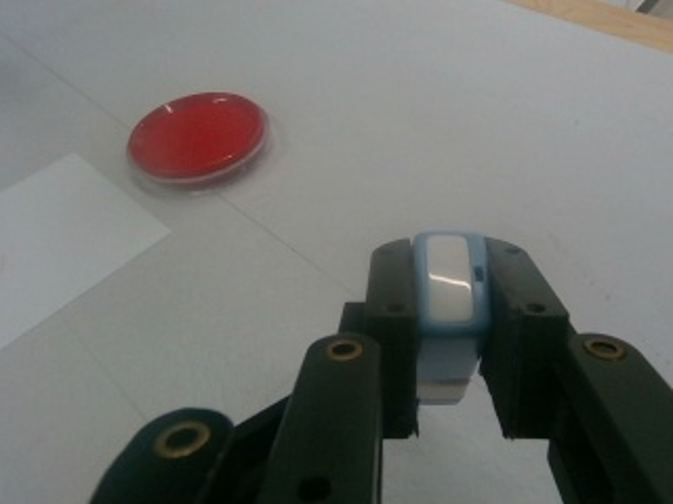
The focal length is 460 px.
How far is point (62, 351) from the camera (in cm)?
19.2
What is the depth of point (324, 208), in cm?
24.1
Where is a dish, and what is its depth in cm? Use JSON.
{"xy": [198, 137], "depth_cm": 26.2}
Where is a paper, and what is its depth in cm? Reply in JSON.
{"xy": [34, 246], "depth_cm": 22.9}
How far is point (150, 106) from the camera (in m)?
0.305
